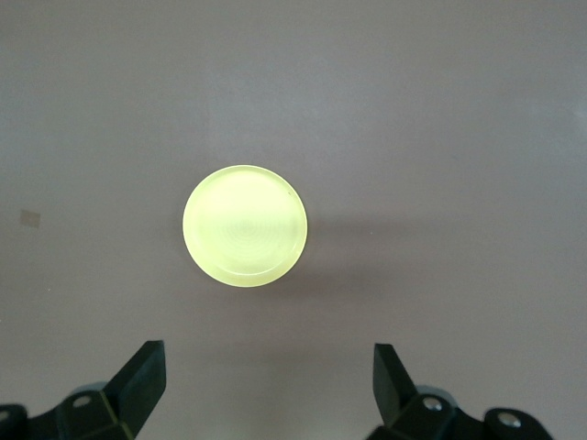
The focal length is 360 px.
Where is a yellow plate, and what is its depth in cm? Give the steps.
Position in the image: (245, 224)
Endpoints: (182, 225), (306, 225)
Apparent size = 306 − 182 = 124 px
Real size ≈ 18.7 cm
Depth = focal length × real size ÷ apparent size = 360 × 18.7 ÷ 124 = 54.3 cm
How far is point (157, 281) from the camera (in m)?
0.559
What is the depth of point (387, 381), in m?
0.124
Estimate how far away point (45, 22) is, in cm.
49.5
